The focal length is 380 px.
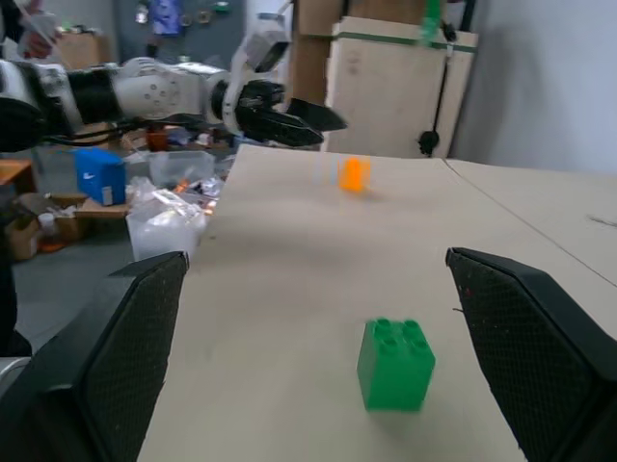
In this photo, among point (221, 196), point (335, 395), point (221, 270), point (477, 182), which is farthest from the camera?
point (477, 182)

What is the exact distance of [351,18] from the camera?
3.635ft

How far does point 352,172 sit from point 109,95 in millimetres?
306

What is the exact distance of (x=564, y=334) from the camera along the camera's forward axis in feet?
0.203

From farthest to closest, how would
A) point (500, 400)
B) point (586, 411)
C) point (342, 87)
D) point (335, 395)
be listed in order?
point (342, 87)
point (335, 395)
point (500, 400)
point (586, 411)

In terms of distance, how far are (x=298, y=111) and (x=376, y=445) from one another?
33.7cm

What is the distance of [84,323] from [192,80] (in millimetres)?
371

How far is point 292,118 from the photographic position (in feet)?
1.259

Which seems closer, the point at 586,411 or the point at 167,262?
the point at 586,411

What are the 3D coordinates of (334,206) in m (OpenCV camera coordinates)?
(0.039, -0.030, 0.478)

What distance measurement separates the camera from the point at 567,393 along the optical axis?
0.197 ft

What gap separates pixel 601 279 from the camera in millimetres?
360

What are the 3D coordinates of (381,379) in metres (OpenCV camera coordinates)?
(0.040, 0.076, 0.194)

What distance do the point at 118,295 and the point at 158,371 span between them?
0.069 ft

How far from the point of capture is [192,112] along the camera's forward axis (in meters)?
0.395

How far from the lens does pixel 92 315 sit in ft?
0.216

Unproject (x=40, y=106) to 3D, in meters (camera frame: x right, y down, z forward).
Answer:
(-0.231, -0.110, 0.334)

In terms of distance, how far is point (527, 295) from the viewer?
2.80 inches

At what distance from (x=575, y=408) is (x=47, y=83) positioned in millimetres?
419

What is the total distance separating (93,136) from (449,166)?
59.3cm

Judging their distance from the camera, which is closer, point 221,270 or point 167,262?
point 167,262

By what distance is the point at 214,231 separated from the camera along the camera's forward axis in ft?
1.260

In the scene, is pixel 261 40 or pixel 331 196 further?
pixel 331 196
